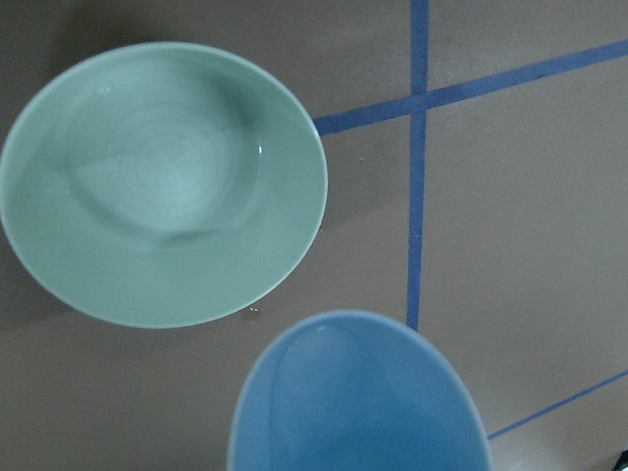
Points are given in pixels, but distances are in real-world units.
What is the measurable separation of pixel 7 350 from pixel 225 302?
11.9cm

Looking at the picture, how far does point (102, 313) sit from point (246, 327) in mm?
104

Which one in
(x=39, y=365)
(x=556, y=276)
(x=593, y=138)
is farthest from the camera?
(x=556, y=276)

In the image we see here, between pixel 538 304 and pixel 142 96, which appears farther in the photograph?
pixel 538 304

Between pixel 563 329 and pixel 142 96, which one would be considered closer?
pixel 142 96

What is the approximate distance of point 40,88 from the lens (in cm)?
17.3

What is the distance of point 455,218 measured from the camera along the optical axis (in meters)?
0.297

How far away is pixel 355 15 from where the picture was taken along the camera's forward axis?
20.1cm

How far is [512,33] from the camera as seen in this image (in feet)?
0.777

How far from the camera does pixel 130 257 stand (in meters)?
0.211

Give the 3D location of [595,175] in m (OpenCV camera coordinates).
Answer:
(0.203, -0.042, 0.326)

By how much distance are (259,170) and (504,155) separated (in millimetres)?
159

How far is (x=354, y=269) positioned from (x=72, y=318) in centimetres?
16.2

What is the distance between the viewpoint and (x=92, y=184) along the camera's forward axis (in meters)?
0.199

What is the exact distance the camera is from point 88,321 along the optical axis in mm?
239

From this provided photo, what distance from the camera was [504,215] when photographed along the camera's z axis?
313mm

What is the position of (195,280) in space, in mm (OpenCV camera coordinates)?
(-57, 22, 216)

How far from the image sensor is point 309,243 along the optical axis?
0.678ft

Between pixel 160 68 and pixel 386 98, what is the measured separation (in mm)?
109

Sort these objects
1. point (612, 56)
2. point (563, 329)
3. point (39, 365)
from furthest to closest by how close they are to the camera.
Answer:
point (563, 329), point (612, 56), point (39, 365)

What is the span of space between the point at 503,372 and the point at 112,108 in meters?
0.415

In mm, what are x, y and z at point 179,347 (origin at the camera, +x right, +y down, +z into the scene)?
(-81, 68, 270)

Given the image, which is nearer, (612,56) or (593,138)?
(612,56)
